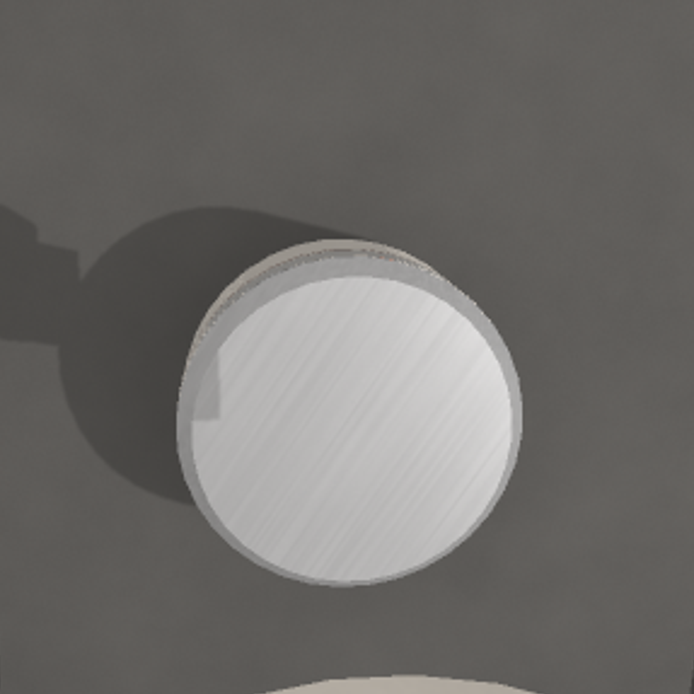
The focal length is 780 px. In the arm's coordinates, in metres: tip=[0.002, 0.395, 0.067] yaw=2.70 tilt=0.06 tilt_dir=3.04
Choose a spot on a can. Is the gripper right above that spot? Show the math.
Can: pixel (347, 414)
Spot straight below the gripper: (308, 436)
Gap right in the image ≈ 0.010 m
Gap up in the image ≈ 0.006 m
Image right, in the arm's axes = (cos(yaw), sin(yaw)) = (cos(2.70), sin(2.70)) = (-0.904, 0.427)
Image up, in the arm's axes = (-sin(yaw), cos(yaw)) = (-0.427, -0.904)
Move = gap right × image right + gap up × image up = 0.010 × (-0.904, 0.427) + 0.006 × (-0.427, -0.904) = (-0.012, -0.001) m
New position = tip + move = (0.002, 0.395) + (-0.012, -0.001) = (-0.010, 0.394) m
Length of the move = √((-0.012)² + (-0.001)²) = 0.012 m
Lined up (within 0.02 m)? 0.012 < 0.02, so yes
